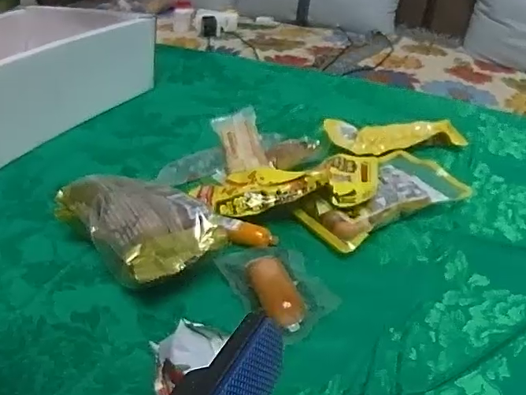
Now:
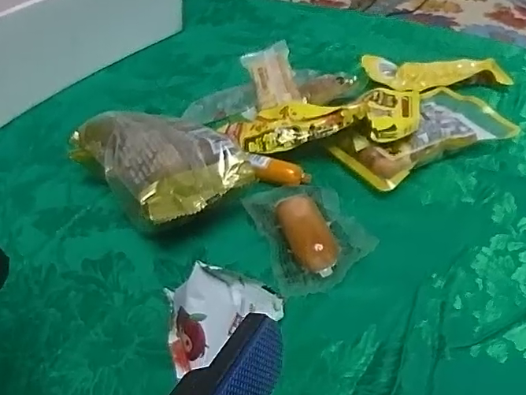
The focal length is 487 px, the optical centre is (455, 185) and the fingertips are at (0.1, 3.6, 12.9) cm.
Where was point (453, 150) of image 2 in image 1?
[409, 212]
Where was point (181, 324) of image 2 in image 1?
[167, 373]
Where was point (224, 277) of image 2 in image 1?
[204, 333]
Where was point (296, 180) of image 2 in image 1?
[264, 242]
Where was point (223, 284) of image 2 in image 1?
[204, 338]
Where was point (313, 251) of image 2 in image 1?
[282, 308]
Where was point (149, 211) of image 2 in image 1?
[134, 271]
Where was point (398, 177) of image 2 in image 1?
[357, 238]
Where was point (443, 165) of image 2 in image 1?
[400, 226]
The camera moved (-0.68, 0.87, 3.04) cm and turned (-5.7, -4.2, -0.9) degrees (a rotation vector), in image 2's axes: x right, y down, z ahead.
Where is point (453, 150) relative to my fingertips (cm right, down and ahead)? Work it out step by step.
Match in image 1: (409, 212)
Lens distortion: small
With the camera's turn undone = (409, 212) rotated by (5.7, 4.2, 0.9) degrees = (445, 163)
Parallax in y = 163 − 150 = 13 px
Pixels from centre = 163 − 185 = -22 px
Depth = (focal length × move down − pixels from centre × move ahead) / parallax = (487 × 0.87 − (-22) × 3.04) / 13 = (423.69 − (-66.88)) / 13 = 490.57 / 13 = 37.7 cm
Right of the camera = (x − centre x) × depth / focal length = (453 − 455) × 37.7 / 487 = -0.2 cm
Down from the camera = (y − centre y) × depth / focal length = (150 − 185) × 37.7 / 487 = -2.7 cm
From the fingertips = (right, down, depth) − fingertips = (-0.2, -2.7, 37.7) − (0.1, 3.6, 12.9) = (-0.3, -6.3, 24.8) cm
If I closed now, would that point be between the fingertips? no
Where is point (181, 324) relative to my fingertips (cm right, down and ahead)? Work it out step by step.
Match in image 1: (167, 373)
Lens distortion: too large to triangulate
Depth ≈ 18.2 cm
Right of the camera ≈ -12.0 cm
Down from the camera ≈ 6.0 cm
From the fingertips = (right, down, depth) − fingertips = (-12.0, 6.0, 18.2) − (0.1, 3.6, 12.9) = (-12.1, 2.4, 5.3) cm
If I closed now, would that point be between the fingertips? no
